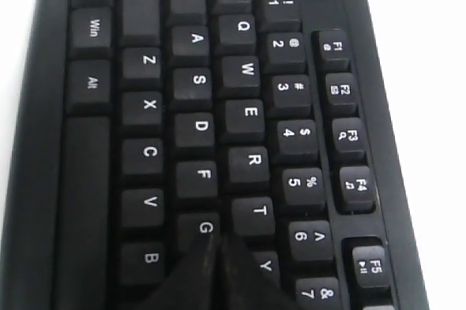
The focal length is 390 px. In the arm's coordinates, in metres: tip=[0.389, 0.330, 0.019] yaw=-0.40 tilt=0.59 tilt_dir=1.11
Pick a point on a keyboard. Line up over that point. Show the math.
Keyboard: at (178, 120)
Going straight down, the gripper lands at: (215, 281)
Error right in the picture: about -0.015 m
Error up in the picture: about 0.058 m
Picture right, in the arm's axes = (cos(yaw), sin(yaw)) = (cos(-0.40), sin(-0.40)) = (0.921, -0.389)
Picture up, in the arm's axes = (-sin(yaw), cos(yaw)) = (0.389, 0.921)
Move = error right * picture right + error up * picture up = -0.015 * (0.921, -0.389) + 0.058 * (0.389, 0.921) = (0.009, 0.059) m
Target = tip + move = (0.389, 0.330) + (0.009, 0.059) = (0.398, 0.389) m
Distance to move = sqrt(0.009^2 + 0.059^2) = 0.060 m
Lined up before the move (within 0.02 m)? 0.060 >= 0.02, so no
